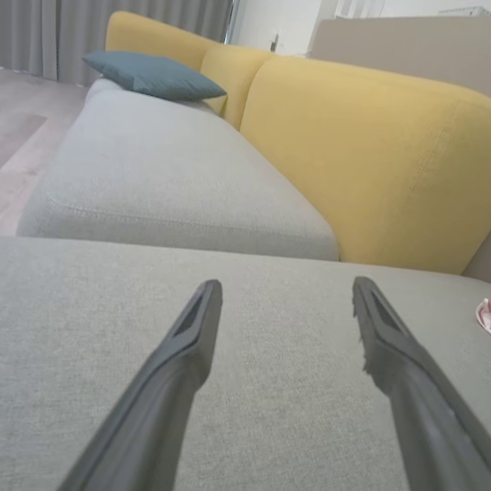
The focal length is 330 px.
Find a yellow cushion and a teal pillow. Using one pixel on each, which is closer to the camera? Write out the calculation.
Yellow cushion: pixel (398, 149), depth: about 63.9 cm
Teal pillow: pixel (153, 76), depth: about 139.2 cm
Depths: 63.9 < 139.2
Closer to the camera: yellow cushion
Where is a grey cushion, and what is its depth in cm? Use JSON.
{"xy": [7, 326], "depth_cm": 22.4}
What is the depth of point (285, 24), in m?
1.944
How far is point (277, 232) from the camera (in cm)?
62.7
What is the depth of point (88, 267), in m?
0.309
